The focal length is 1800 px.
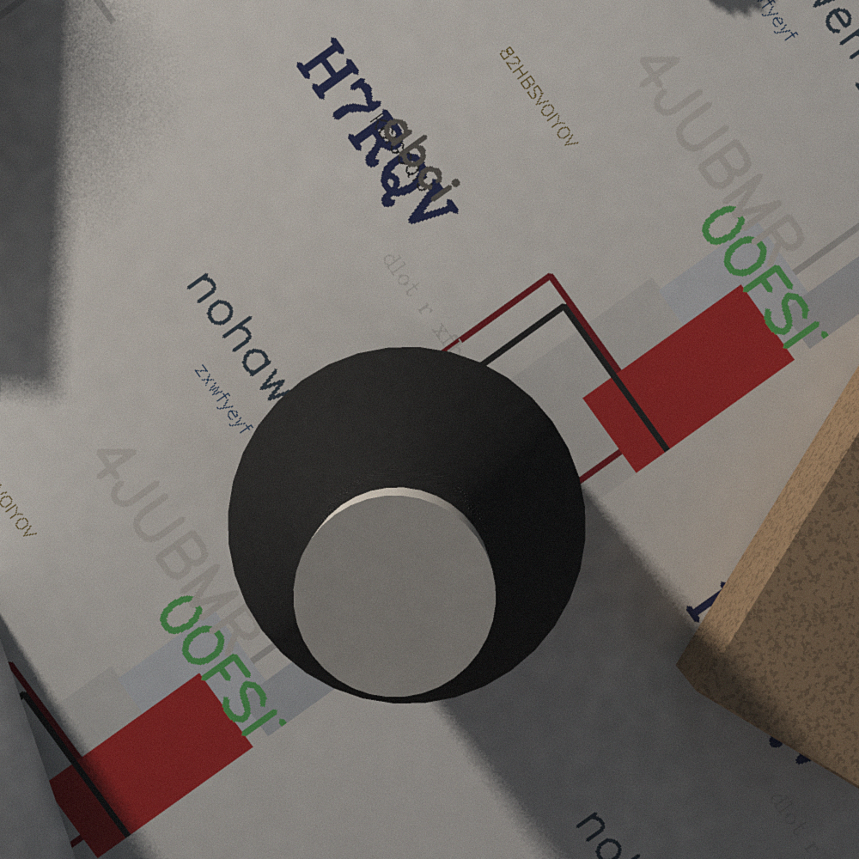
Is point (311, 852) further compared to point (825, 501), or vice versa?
point (311, 852)

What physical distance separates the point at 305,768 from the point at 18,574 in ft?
0.360

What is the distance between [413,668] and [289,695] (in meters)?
0.310

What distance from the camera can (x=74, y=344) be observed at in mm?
566

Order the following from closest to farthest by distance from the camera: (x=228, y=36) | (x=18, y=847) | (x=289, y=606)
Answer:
(x=289, y=606) < (x=18, y=847) < (x=228, y=36)

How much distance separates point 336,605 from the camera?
0.873 ft

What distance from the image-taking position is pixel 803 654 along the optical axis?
52.2cm

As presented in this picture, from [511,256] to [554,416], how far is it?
5.2 centimetres

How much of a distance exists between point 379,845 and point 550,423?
0.238 meters

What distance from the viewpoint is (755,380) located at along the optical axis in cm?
56.6

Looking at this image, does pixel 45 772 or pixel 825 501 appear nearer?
pixel 825 501

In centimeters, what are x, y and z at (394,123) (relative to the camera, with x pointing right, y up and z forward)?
(-1.1, 9.6, 56.3)

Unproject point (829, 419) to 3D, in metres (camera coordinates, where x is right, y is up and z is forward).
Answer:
(0.125, 0.003, 0.560)

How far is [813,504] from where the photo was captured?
0.520 meters

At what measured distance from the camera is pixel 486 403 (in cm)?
36.4

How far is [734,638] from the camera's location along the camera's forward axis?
52.1cm

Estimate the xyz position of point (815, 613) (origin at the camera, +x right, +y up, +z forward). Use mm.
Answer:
(112, -53, 521)

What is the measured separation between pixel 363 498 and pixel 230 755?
0.319m

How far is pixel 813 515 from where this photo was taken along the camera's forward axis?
1.706ft

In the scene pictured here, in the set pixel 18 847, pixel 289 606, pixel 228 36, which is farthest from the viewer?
pixel 228 36

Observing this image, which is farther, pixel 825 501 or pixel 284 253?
pixel 284 253

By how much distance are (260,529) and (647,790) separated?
0.828ft

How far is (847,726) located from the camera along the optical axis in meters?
0.522
